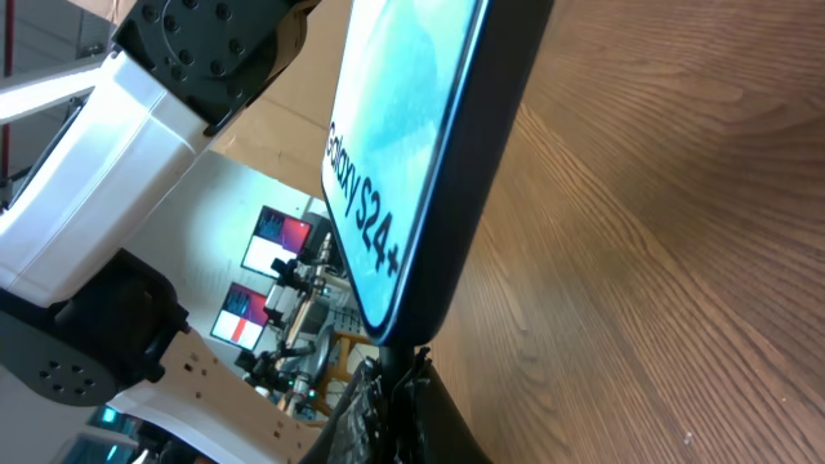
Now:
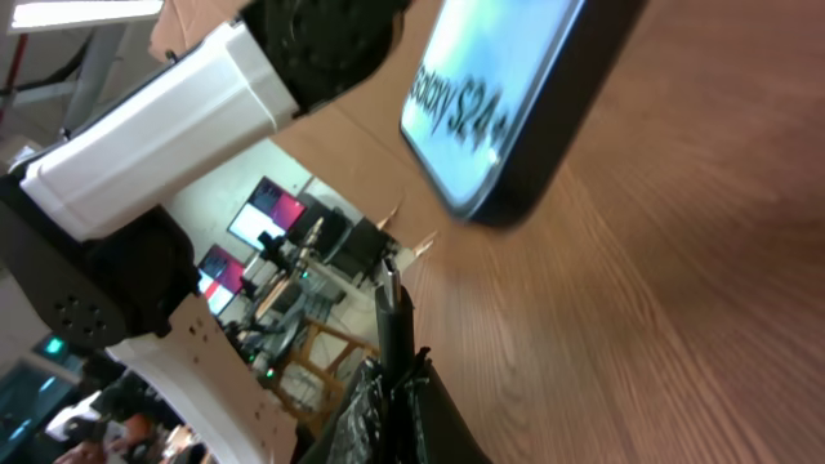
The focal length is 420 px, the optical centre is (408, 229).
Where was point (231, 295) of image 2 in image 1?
[260, 328]
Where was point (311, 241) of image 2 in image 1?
[324, 257]
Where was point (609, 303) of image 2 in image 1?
[600, 242]
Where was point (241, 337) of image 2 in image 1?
[278, 365]
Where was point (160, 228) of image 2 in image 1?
[135, 271]
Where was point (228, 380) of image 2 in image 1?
[241, 404]
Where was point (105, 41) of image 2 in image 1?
hidden
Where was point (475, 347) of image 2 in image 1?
[486, 319]
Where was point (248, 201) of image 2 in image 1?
[254, 233]
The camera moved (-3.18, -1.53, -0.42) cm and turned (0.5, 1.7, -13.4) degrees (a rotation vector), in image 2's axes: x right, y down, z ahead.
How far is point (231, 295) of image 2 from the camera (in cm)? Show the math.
Match in image 1: (260, 328)
Lens distortion: small
Without the rotation = (260, 328) rotated by (-0.5, -1.7, 13.4) degrees = (226, 294)
Shift in x = 226 − 231 = -5 px, too small to triangulate
Depth ≈ 344.4 cm
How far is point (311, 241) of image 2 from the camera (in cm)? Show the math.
Match in image 1: (324, 257)
Lens distortion: small
Without the rotation = (324, 257) rotated by (-0.5, -1.7, 13.4) degrees = (306, 239)
Shift in x = 306 − 311 = -5 px, too small to triangulate
Depth ≈ 331.5 cm
